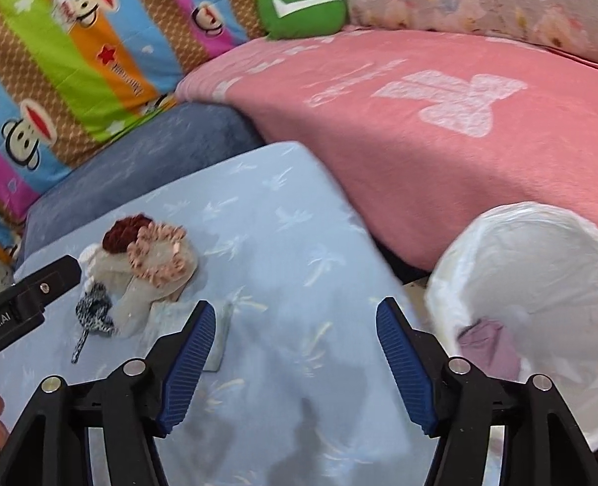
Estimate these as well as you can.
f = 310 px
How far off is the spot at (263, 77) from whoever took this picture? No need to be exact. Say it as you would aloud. six hundred eighty-one millimetres
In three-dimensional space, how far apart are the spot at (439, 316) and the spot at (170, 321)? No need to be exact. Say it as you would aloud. two hundred fifty-five millimetres
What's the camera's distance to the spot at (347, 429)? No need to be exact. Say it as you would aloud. one hundred ninety-five millimetres
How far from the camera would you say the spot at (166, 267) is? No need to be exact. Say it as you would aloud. two hundred ninety-seven millimetres
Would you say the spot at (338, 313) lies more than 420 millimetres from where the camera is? no
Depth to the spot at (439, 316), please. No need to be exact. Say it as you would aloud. two hundred seventeen millimetres
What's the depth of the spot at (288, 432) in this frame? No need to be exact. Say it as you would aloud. two hundred three millimetres
